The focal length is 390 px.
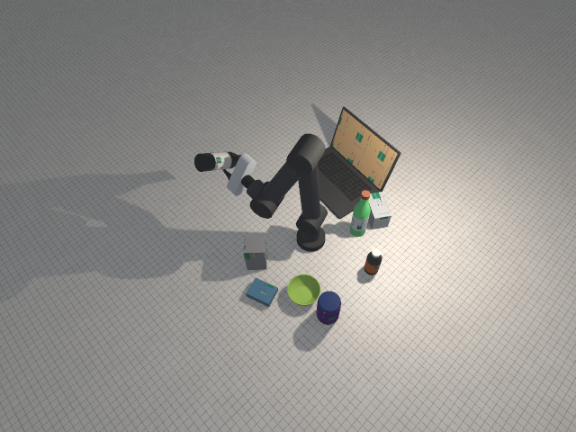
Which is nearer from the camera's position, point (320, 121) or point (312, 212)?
point (312, 212)

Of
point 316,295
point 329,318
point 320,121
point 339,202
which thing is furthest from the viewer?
point 320,121

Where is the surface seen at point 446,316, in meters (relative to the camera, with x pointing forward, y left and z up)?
(1.321, -0.538, -0.340)

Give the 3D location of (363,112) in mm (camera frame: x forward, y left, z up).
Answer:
(1927, -371, 514)

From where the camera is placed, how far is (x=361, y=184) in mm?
1643

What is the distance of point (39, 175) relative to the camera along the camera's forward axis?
1727mm

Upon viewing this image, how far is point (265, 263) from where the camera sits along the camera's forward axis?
1396 millimetres

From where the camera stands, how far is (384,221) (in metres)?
1.498

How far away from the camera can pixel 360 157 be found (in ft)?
5.408

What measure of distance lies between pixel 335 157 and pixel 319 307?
2.459 feet

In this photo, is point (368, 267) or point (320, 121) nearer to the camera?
point (368, 267)

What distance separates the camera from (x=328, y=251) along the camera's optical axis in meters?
1.476

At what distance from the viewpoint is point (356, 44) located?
89.22 inches

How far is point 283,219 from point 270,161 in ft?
1.051

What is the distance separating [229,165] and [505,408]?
1.144 metres

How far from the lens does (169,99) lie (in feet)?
6.608

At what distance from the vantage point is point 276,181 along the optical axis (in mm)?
1198

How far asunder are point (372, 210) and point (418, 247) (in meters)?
0.222

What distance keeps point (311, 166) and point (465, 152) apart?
99.3 cm

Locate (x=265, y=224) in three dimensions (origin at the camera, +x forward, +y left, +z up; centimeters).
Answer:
(155.3, 8.8, -3.4)

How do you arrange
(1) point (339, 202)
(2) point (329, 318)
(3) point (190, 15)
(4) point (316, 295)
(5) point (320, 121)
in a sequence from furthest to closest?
(3) point (190, 15) > (5) point (320, 121) > (1) point (339, 202) > (4) point (316, 295) > (2) point (329, 318)

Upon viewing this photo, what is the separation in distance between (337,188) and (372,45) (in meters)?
1.107
